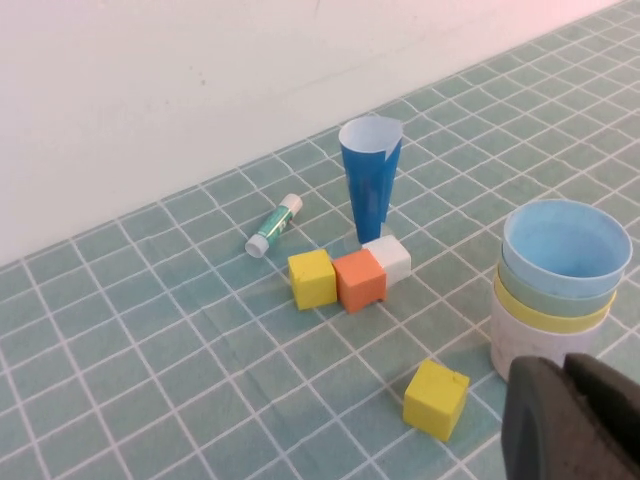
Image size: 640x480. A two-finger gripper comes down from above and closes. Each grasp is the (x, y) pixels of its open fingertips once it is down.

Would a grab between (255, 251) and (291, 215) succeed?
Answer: No

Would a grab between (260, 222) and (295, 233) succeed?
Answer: Yes

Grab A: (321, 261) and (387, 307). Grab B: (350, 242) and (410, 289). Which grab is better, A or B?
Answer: A

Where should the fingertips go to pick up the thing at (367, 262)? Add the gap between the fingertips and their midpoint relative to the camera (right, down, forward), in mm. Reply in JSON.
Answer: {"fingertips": [[286, 296], [389, 294]], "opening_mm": 90, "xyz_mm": [15, 43, 528]}

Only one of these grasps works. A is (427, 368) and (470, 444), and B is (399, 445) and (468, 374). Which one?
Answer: A

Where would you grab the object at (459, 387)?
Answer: [[398, 390], [472, 425]]

